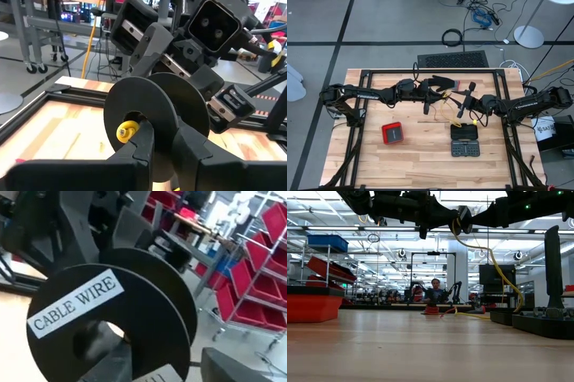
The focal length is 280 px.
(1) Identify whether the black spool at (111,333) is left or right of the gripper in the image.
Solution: Left.
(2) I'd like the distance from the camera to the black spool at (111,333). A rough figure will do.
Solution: 12 cm.
